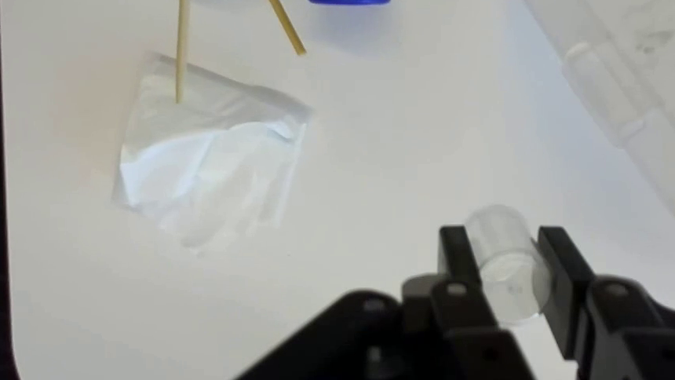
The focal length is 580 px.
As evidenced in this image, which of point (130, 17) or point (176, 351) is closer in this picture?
point (130, 17)

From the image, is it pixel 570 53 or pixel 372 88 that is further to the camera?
pixel 372 88

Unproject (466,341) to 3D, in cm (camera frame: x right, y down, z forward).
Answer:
(2.3, 2.7, 9.9)

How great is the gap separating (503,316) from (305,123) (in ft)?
0.891

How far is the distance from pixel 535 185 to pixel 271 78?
0.196 meters

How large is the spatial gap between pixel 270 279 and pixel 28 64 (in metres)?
0.224

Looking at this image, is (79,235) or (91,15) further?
(79,235)

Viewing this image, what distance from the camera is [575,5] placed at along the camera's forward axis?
13.46 inches

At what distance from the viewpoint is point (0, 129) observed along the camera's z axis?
1.315 meters

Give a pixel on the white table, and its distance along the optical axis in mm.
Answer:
(377, 167), 405 mm

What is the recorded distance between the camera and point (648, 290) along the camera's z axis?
40.1 cm

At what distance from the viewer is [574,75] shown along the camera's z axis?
31.9 centimetres

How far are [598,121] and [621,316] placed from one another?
0.751 ft

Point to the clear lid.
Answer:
(508, 262)

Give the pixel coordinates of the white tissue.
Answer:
[212, 144]

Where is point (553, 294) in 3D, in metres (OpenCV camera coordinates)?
(0.057, 0.027, 0.145)

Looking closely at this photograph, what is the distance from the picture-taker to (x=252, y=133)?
0.398 metres

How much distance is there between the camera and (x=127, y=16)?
1.307 feet

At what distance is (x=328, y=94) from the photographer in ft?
1.289

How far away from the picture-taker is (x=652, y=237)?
1.273 ft
